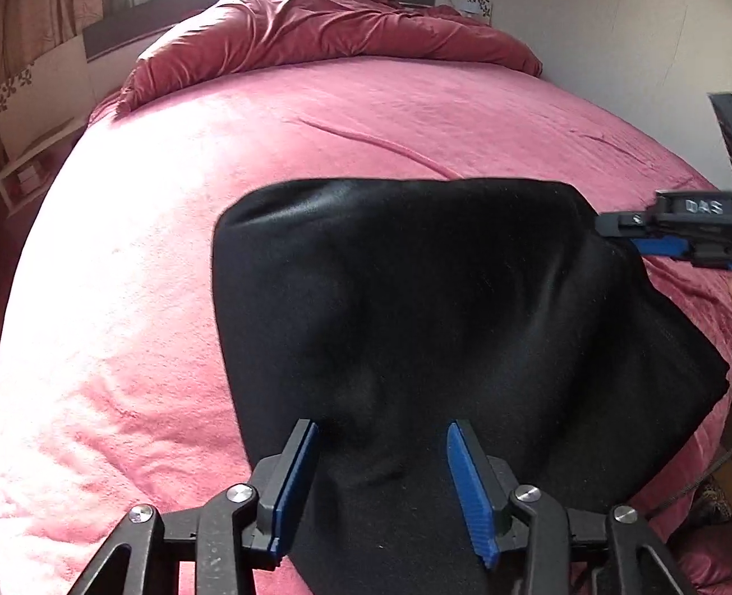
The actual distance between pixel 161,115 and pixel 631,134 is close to 1.326 m.
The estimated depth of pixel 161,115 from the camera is 0.615 m.
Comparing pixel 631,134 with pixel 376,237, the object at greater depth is pixel 631,134.
